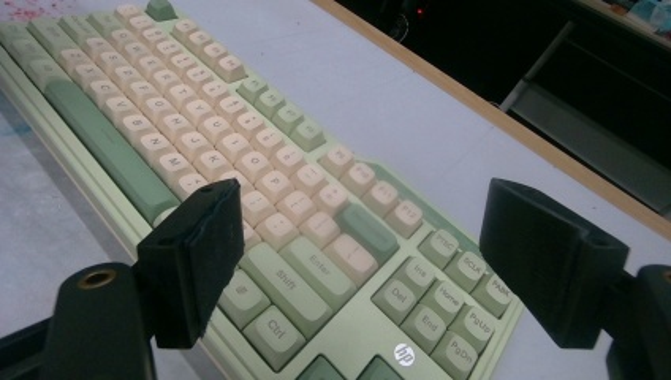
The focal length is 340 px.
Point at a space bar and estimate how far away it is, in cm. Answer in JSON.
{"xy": [152, 198], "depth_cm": 17.2}
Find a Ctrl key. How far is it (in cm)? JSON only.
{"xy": [272, 336], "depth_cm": 14.5}
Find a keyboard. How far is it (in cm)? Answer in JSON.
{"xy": [366, 296], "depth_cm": 17.4}
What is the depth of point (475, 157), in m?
0.342
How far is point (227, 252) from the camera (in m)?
0.089
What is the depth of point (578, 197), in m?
0.352
